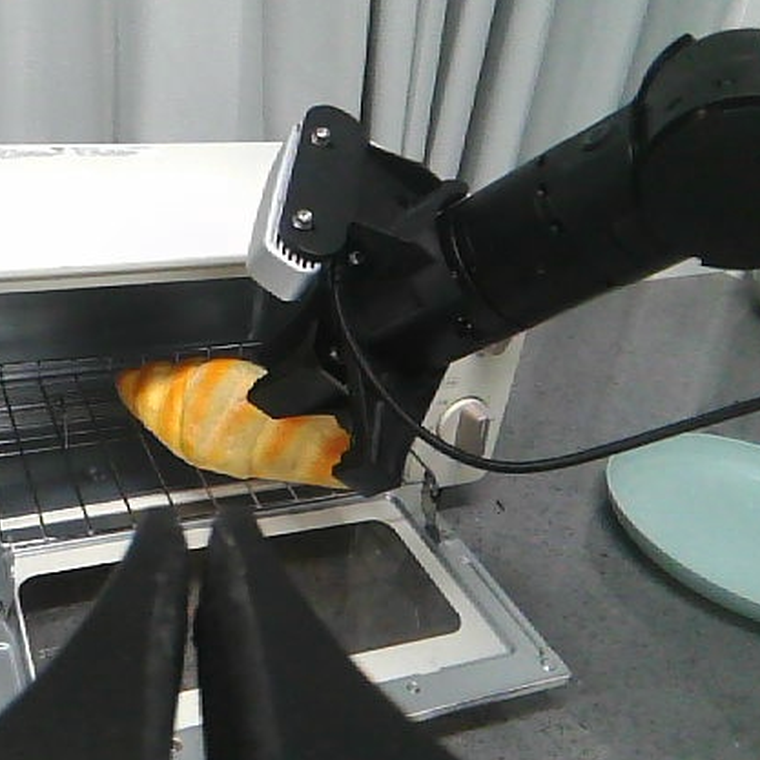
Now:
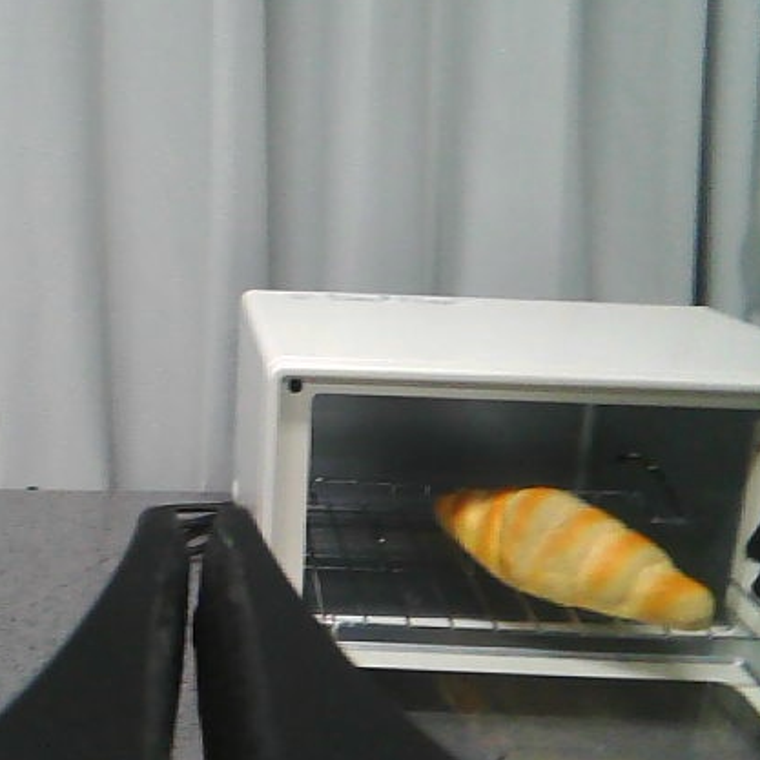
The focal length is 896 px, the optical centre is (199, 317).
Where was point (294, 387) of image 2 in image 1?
out of view
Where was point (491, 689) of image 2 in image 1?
hidden
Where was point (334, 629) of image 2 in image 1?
[9, 535]
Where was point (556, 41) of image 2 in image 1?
out of view
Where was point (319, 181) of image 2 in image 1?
out of view
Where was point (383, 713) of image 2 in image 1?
on the gripper
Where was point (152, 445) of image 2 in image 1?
out of view
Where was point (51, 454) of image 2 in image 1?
out of view
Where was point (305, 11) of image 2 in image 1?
out of view
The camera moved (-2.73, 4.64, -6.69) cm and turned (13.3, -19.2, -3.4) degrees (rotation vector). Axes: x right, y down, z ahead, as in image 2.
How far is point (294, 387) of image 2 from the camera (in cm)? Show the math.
In image 1: out of view, so can't triangulate
Depth ~ 50.2 cm
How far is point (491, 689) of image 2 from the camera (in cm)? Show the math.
In image 1: hidden, so can't triangulate
Depth ~ 54.9 cm
